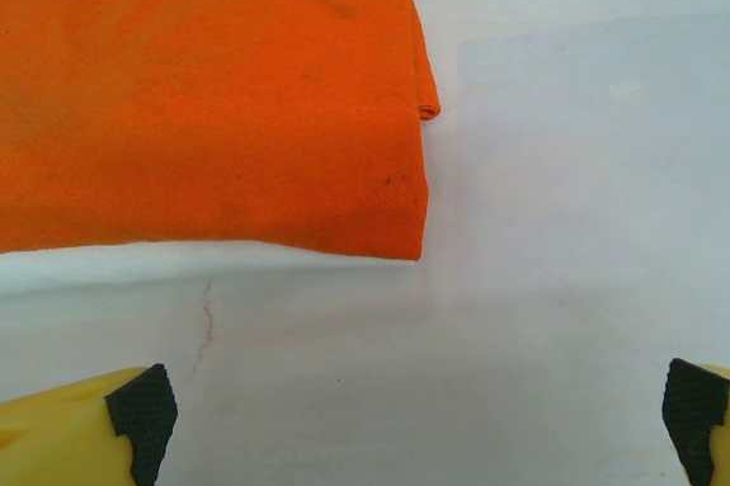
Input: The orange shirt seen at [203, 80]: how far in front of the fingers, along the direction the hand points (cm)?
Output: 11.8 centimeters.
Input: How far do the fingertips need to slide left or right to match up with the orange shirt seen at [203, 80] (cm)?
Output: Left by 7.8 centimeters.
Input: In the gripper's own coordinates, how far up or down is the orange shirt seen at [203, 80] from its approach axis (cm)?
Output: Up by 3.4 centimeters.
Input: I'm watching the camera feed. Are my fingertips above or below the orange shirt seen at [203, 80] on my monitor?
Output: Below.
